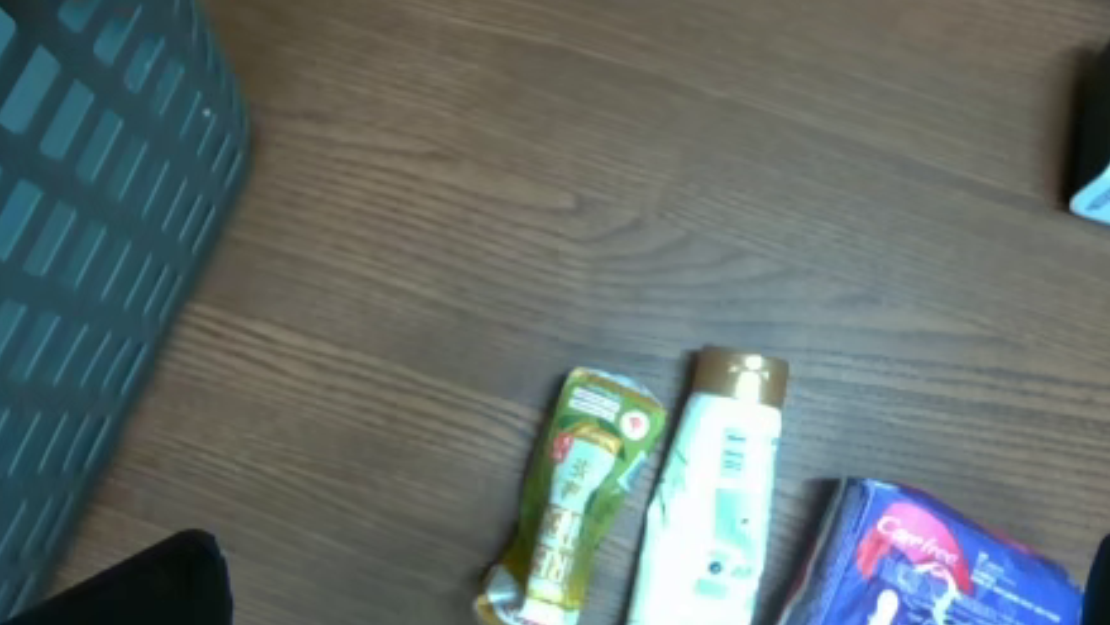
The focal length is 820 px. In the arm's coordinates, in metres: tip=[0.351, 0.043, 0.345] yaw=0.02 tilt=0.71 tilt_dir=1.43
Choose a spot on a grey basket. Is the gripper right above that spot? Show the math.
Grey basket: at (41, 112)
Where the gripper would land: (551, 510)
Error right in the image ≈ -0.167 m
Error up in the image ≈ 0.121 m
Image right, in the arm's axes = (cos(yaw), sin(yaw)) = (cos(0.02), sin(0.02)) = (1.000, 0.020)
Image up, in the arm's axes = (-sin(yaw), cos(yaw)) = (-0.020, 1.000)
Move = error right × image right + error up × image up = -0.167 × (1.000, 0.020) + 0.121 × (-0.020, 1.000) = (-0.169, 0.118) m
Target = tip + move = (0.351, 0.043) + (-0.169, 0.118) = (0.182, 0.161) m
Length of the move = √((-0.169)² + 0.118²) = 0.206 m
Lined up (within 0.02 m)? 0.206 ≥ 0.02, so no
